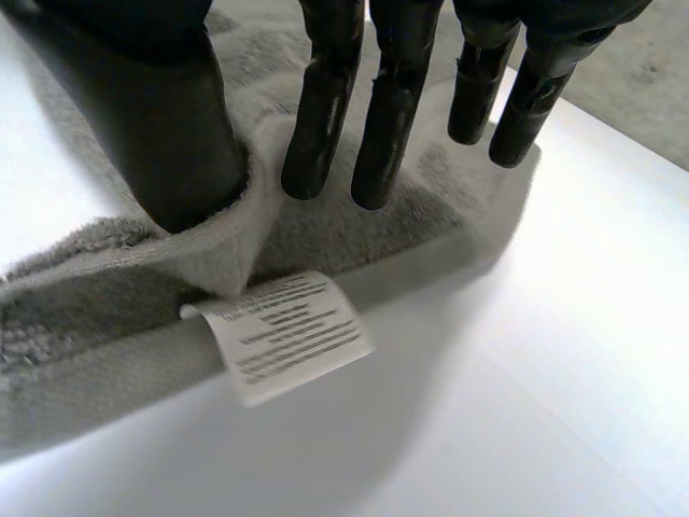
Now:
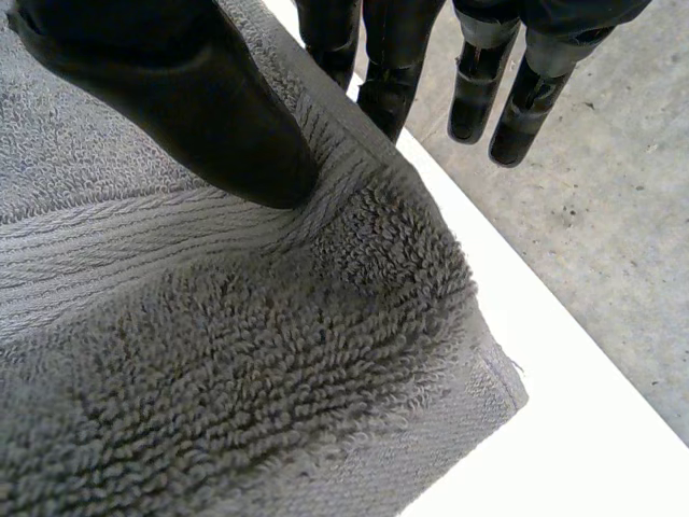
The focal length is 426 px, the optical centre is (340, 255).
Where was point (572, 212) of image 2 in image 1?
[652, 69]
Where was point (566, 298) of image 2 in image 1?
[661, 147]
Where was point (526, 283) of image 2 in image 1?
[624, 144]
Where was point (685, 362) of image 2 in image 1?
out of view
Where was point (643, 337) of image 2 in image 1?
out of view
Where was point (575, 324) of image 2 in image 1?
[675, 167]
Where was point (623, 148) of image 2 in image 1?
out of view
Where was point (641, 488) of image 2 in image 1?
out of view
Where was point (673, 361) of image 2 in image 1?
out of view
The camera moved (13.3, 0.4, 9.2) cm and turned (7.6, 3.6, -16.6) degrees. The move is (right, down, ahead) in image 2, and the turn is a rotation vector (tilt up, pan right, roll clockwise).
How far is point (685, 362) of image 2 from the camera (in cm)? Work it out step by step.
Match in image 1: out of view, so can't triangulate
Depth by eye ~ 41.7 cm
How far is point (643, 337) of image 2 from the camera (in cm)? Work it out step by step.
Match in image 1: out of view, so can't triangulate
Depth by eye ~ 43.8 cm
